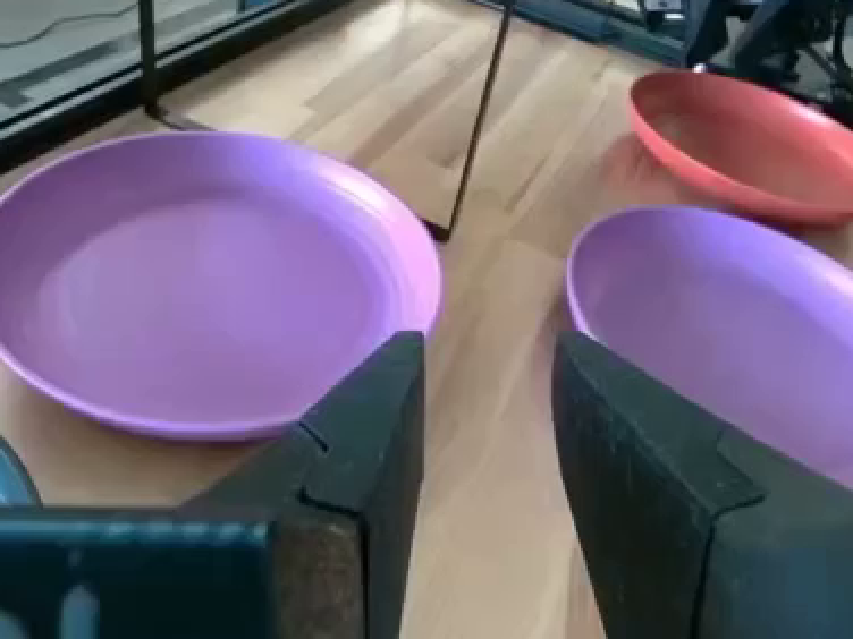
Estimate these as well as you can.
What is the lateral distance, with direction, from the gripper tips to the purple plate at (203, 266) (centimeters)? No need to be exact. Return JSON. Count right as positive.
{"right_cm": -12}
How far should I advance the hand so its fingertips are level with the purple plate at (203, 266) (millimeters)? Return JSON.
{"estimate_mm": 224}
